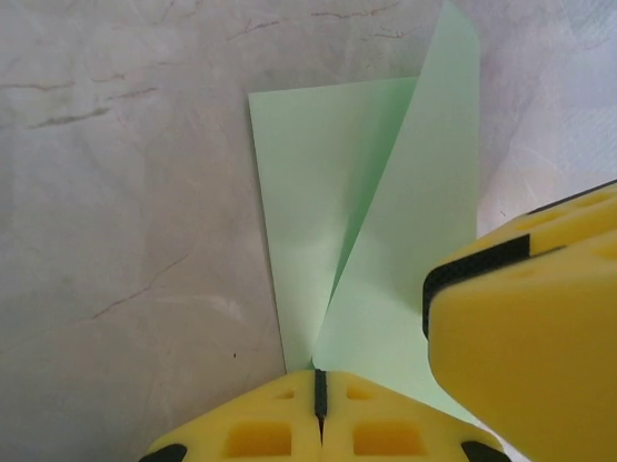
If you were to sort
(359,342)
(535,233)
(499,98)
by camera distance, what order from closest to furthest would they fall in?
(535,233)
(359,342)
(499,98)

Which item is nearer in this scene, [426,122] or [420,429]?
[420,429]

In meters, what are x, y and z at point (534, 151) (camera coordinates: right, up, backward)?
(0.087, 0.031, -0.165)

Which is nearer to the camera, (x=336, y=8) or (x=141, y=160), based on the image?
(x=141, y=160)

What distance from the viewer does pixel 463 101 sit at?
0.404 feet

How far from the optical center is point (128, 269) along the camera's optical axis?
0.218ft

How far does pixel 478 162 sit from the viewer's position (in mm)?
136

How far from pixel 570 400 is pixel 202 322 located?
56 mm

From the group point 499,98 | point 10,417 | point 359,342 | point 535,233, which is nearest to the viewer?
point 10,417

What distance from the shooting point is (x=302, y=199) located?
3.48 inches

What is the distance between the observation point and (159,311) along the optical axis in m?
0.07

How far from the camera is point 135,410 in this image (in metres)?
0.07

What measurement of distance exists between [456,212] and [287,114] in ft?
0.21

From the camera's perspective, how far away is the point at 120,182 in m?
0.06

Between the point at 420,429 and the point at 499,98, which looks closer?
the point at 420,429

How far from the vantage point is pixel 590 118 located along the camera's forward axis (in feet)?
0.68

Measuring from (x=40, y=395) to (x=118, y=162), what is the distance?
0.03 meters

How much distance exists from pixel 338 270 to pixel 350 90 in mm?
39

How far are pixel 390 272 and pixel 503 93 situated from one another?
7.9 centimetres

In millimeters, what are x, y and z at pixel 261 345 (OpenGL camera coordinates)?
(-9, -22, -85)

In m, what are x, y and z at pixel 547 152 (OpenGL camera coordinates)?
(0.097, 0.032, -0.174)

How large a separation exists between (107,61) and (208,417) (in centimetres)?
5.6

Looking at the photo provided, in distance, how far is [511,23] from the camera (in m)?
0.14
